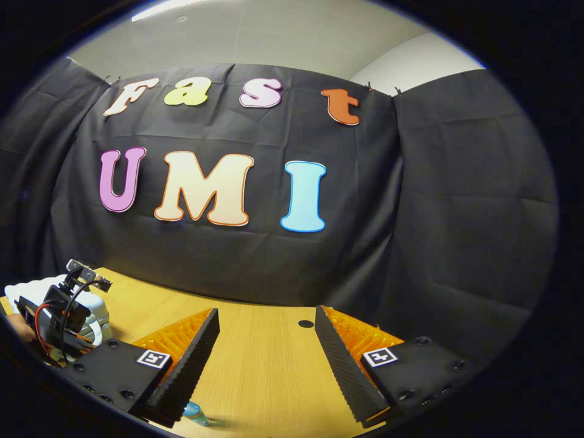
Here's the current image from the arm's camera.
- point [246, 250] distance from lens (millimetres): 727
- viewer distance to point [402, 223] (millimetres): 863
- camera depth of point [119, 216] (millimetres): 586
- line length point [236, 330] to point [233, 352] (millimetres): 121
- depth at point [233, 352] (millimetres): 402
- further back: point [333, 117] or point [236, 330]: point [333, 117]
